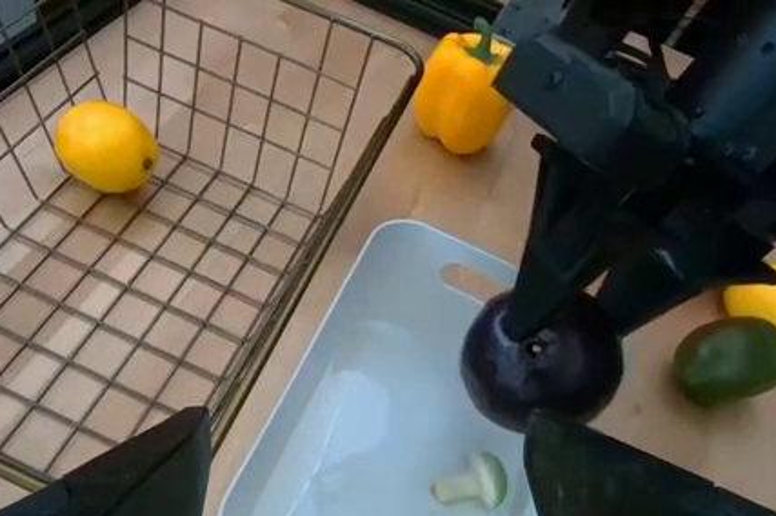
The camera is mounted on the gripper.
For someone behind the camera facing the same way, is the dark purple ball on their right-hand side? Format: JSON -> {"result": "yes"}
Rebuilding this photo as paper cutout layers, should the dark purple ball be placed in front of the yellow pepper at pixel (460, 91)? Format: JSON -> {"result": "yes"}
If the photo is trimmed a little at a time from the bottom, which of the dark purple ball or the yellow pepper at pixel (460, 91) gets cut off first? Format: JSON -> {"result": "the dark purple ball"}
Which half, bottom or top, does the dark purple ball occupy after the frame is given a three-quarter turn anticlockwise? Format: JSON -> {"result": "bottom"}
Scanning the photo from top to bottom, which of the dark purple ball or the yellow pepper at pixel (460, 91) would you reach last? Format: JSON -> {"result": "the dark purple ball"}
